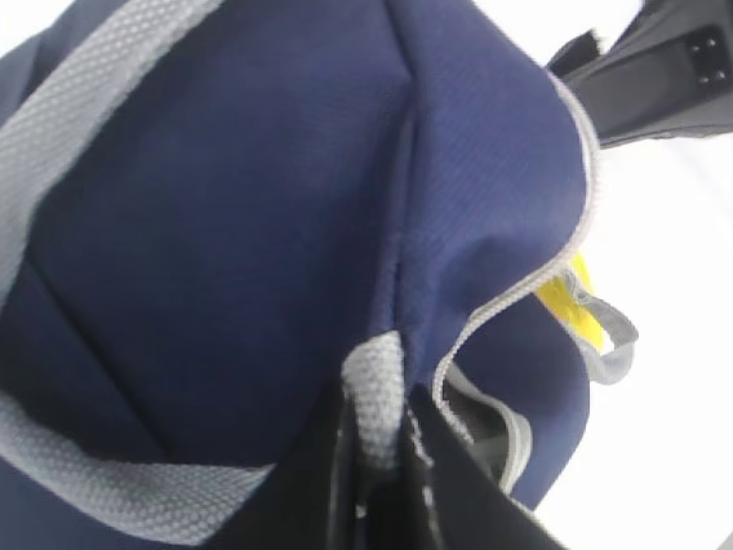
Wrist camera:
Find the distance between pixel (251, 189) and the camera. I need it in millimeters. 123 millimeters
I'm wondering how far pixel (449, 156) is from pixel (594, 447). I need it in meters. 0.422 meters
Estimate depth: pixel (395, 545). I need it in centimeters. 9.0 centimeters
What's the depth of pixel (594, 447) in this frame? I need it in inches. 18.7 inches
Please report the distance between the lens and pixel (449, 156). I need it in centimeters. 11.1 centimeters
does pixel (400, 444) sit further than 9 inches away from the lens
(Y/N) N
